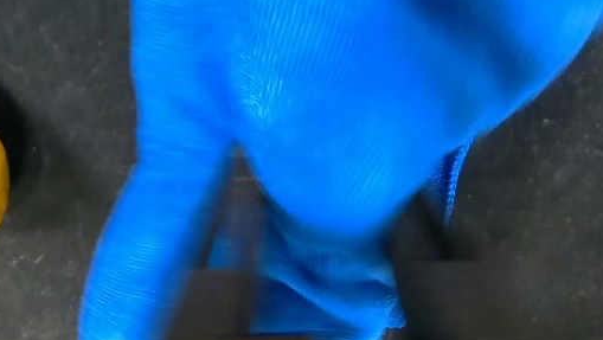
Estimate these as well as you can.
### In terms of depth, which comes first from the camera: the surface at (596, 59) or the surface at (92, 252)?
the surface at (596, 59)

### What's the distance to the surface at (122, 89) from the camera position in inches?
4.6 in

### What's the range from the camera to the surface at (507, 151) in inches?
5.3 in

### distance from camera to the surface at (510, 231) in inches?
5.9 in

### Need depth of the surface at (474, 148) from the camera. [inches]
5.3 in

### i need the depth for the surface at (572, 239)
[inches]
6.0 in

